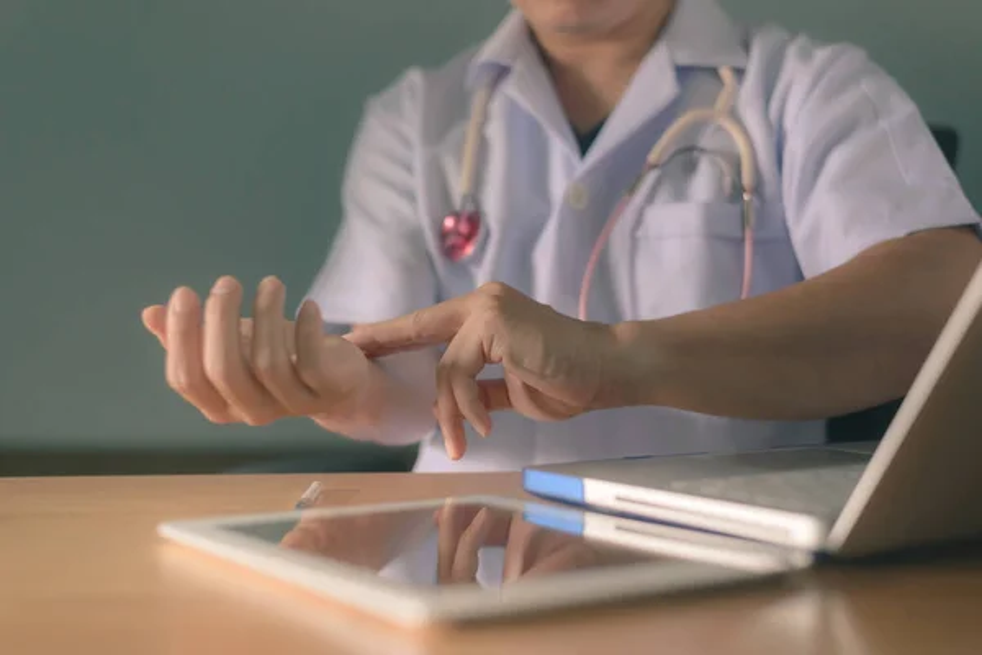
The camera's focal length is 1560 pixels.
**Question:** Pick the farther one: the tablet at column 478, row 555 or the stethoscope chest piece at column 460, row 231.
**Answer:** The stethoscope chest piece is further away.

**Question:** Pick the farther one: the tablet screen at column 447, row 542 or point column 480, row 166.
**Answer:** Point column 480, row 166 is further away.

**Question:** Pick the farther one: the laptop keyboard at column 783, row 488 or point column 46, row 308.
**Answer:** Point column 46, row 308 is further away.

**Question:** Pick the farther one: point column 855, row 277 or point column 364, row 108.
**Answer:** Point column 364, row 108 is further away.

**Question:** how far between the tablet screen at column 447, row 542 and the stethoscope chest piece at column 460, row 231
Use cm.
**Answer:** Just about 72 cm.

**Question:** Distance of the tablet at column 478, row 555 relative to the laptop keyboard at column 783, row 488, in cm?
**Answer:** It comes to 16 cm.

